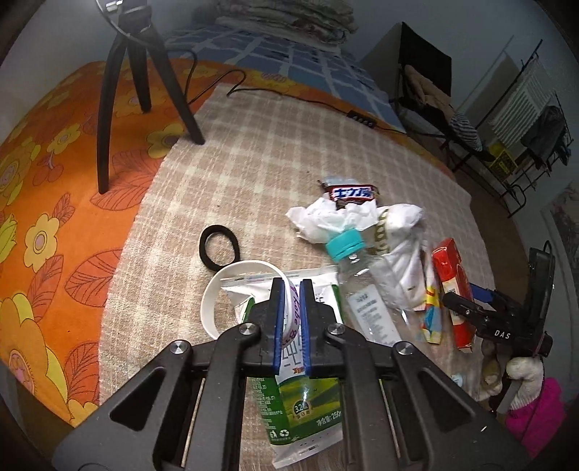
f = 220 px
Query: Would it be a mistake to describe the white paper cup as being to the right of the teal cap at (x=347, y=246) in this photo?
Result: Yes.
Query: If this image loads line by line from the top down, which of the candy wrapper or the white paper cup appears on screen first?
Result: The candy wrapper.
Query: If someone at the camera is told to take the rightmost of the two, which do they pick, the white paper cup or the teal cap at (x=347, y=246)?
Result: The teal cap.
Query: Using a heat-style depth colormap where near is light and far is dark, would the candy wrapper or the white paper cup be the darker patch? Answer the white paper cup or the candy wrapper.
Result: The candy wrapper.
